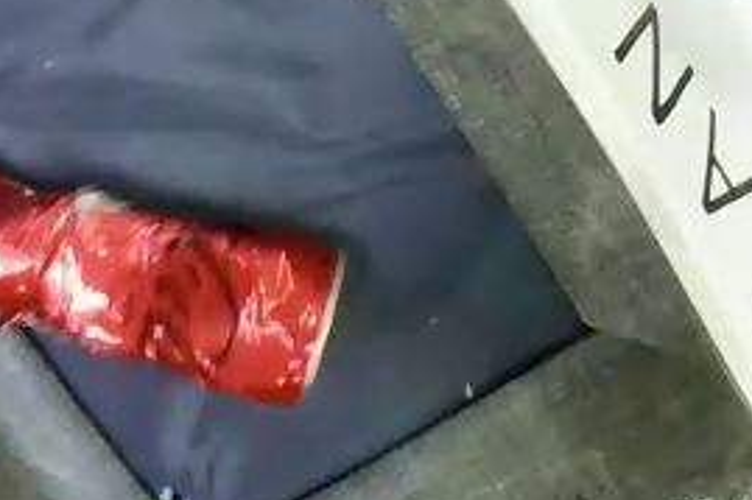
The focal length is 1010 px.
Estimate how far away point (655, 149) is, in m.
0.214
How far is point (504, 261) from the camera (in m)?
0.323
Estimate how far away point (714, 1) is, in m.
0.247
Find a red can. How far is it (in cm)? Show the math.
Pixel: (129, 283)
Opposite edges: (106, 357), (135, 209)
Span in the image = √((135 - 106)² + (357 - 209)²) = 151 px
True span ≈ 4.4 cm
Distance from the camera = focal length · true span / span in the image = 1010 · 4.4 / 151 = 29.4 cm
